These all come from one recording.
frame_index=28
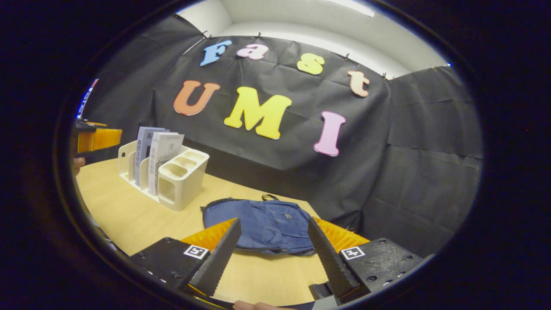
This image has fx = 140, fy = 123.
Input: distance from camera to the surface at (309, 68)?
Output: 787 millimeters.
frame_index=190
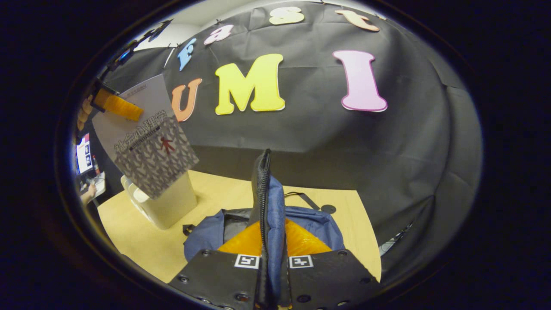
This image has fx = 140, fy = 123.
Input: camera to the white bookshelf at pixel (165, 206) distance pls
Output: 284 millimeters.
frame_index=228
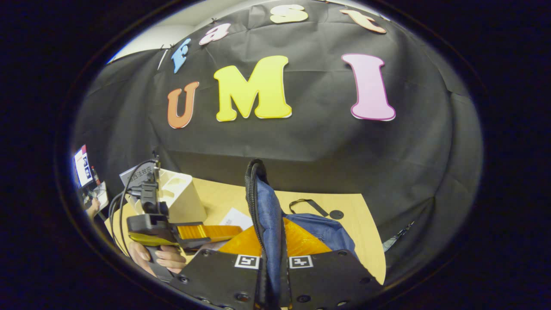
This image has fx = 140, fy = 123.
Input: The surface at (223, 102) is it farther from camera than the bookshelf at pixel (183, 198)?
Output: Yes.
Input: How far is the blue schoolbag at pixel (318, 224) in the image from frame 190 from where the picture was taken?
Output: 298 millimeters.
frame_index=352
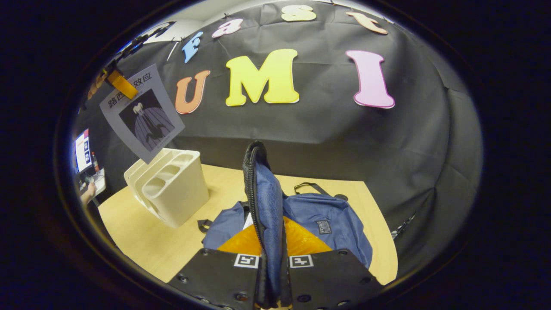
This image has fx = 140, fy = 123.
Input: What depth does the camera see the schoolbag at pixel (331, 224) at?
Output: 287 millimeters.
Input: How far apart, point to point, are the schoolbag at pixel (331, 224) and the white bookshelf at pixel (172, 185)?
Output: 420 millimeters.
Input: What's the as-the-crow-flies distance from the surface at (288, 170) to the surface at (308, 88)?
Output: 414 millimeters.
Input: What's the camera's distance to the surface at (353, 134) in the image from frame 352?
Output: 457 millimeters.
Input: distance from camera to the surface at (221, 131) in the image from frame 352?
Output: 632 millimeters.
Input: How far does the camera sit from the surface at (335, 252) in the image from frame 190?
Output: 64 millimeters.
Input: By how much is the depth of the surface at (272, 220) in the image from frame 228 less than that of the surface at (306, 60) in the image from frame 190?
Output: 293 millimeters.
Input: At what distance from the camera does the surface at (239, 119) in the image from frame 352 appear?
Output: 594 millimeters.
